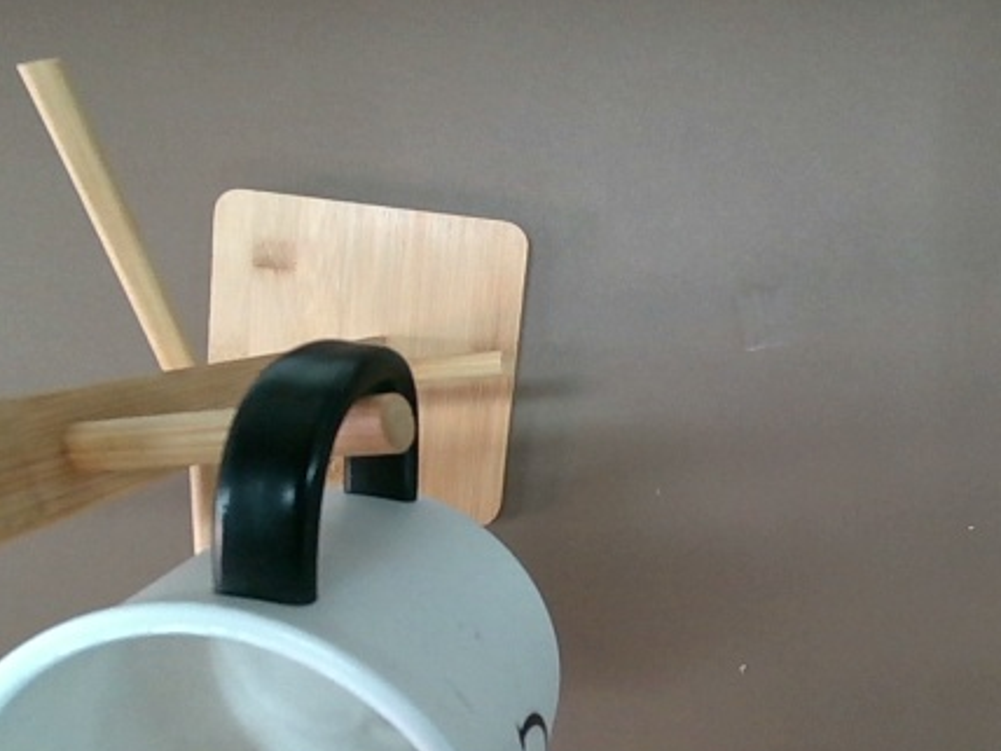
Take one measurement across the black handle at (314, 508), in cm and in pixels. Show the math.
Real span ≈ 4.2 cm
Opposite edges: (310, 603), (323, 339)
Span in pixels = sqrt((323 - 310)^2 + (603 - 339)^2) = 264 px
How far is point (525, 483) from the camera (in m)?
0.491
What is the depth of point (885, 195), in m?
0.460
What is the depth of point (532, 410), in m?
0.483
